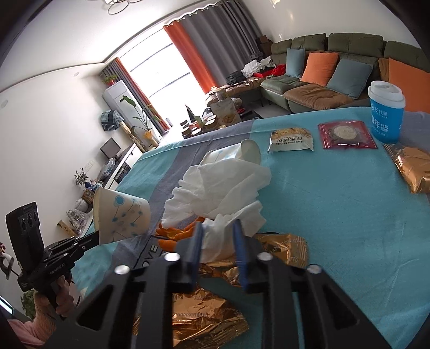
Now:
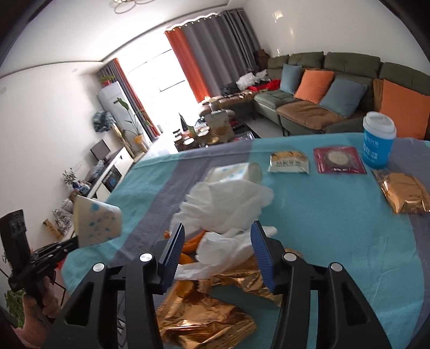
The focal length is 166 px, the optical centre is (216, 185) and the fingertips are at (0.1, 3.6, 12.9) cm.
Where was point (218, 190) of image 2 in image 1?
[209, 172]
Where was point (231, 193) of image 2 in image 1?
[223, 174]
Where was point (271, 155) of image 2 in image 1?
[272, 133]
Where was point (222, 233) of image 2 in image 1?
[214, 218]
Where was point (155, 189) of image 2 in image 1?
[156, 178]
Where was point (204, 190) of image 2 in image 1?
[196, 173]
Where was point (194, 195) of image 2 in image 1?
[187, 179]
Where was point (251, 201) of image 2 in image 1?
[245, 182]
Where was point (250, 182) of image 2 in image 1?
[243, 161]
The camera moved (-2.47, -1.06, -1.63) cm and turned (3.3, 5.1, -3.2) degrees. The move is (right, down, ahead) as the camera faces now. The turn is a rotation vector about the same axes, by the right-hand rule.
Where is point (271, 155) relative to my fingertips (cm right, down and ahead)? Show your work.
Match in image 1: (272, 133)
Lens distortion: small
Without the rotation = (272, 133) rotated by (-3.3, -5.1, 3.2) degrees = (258, 147)
Disparity in x = 258 - 271 = -13 px
Pixels from centre = 258 - 216 = 42 px
Depth = (focal length * move right - pixels from centre * move ahead) / disparity = (166 * (-2.47) - 42 * (-1.63)) / (-13) = (-410.02 - (-68.46)) / (-13) = -341.56 / (-13) = 26.3 cm
Right of the camera ~ 9.3 cm
Down from the camera ~ -5.2 cm
From the fingertips = (right, down, depth) - fingertips = (9.3, -5.2, 26.3) - (0.1, 3.6, 12.9) = (9.2, -8.8, 13.4) cm
If I closed now, would that point be between the fingertips? no
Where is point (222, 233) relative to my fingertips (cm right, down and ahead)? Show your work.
Match in image 1: (214, 218)
Lens distortion: small
Without the rotation = (214, 218) rotated by (-3.3, -5.1, 3.2) degrees = (197, 228)
Disparity in x = 197 - 222 = -25 px
Pixels from centre = 197 - 216 = -19 px
Depth = (focal length * move right - pixels from centre * move ahead) / disparity = (166 * (-2.47) - (-19) * (-1.63)) / (-25) = (-410.02 - 30.97) / (-25) = -440.99 / (-25) = 17.6 cm
Right of the camera = (x - centre x) * depth / focal length = (222 - 216) * 17.6 / 166 = 0.6 cm
Down from the camera = (y - centre y) * depth / focal length = (233 - 185) * 17.6 / 166 = 5.1 cm
From the fingertips = (right, down, depth) - fingertips = (0.6, 5.1, 17.6) - (0.1, 3.6, 12.9) = (0.5, 1.5, 4.7) cm
If I closed now, would that point be between the fingertips? no
